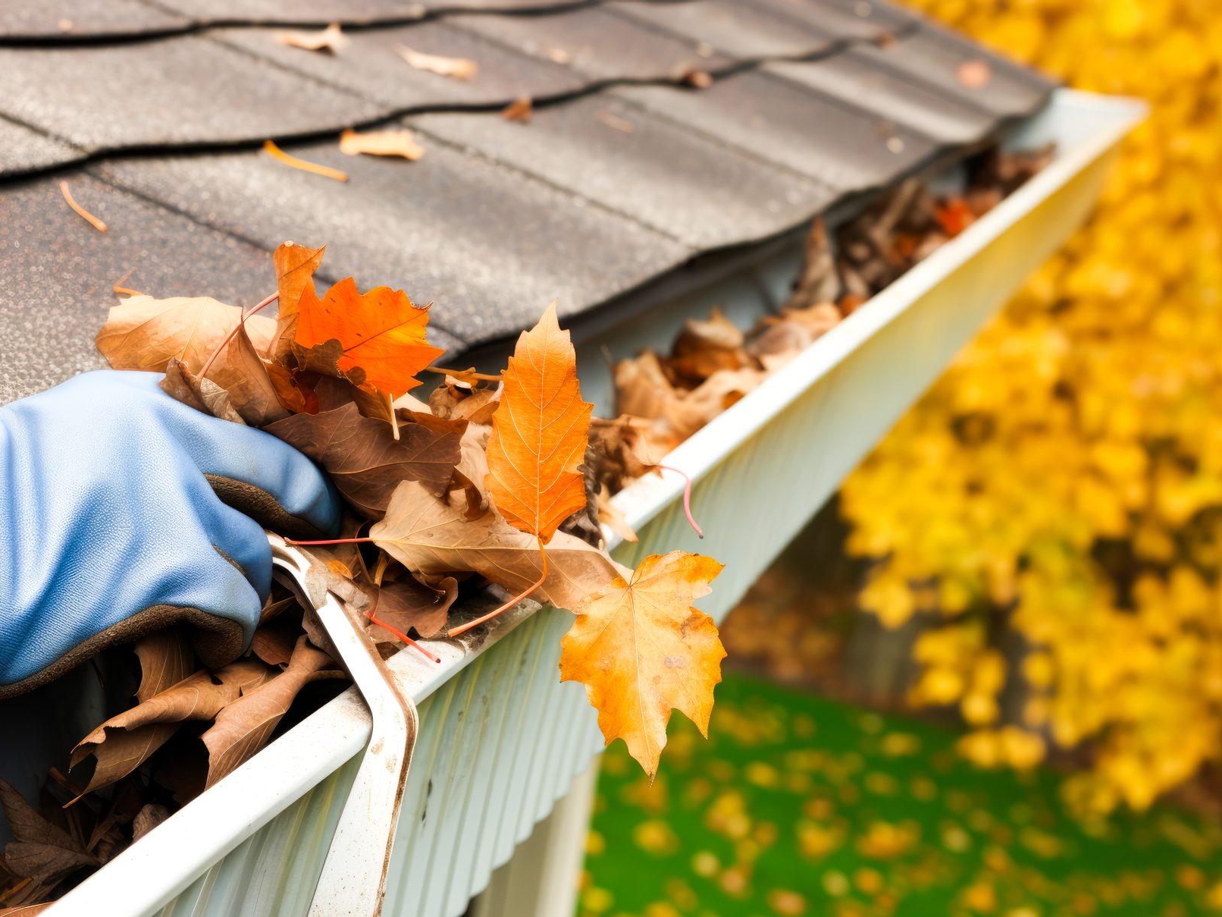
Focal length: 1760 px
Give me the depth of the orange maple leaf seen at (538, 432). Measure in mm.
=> 711 mm.
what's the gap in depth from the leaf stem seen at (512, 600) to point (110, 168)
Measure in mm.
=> 255 mm.
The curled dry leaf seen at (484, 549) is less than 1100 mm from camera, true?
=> Yes.
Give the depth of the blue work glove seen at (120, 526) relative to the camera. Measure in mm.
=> 642 mm.
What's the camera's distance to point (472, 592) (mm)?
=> 760 mm.
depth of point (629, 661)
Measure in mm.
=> 733 mm.
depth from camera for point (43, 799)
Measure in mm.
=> 673 mm.
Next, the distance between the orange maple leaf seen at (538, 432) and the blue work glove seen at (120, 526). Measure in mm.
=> 173 mm.
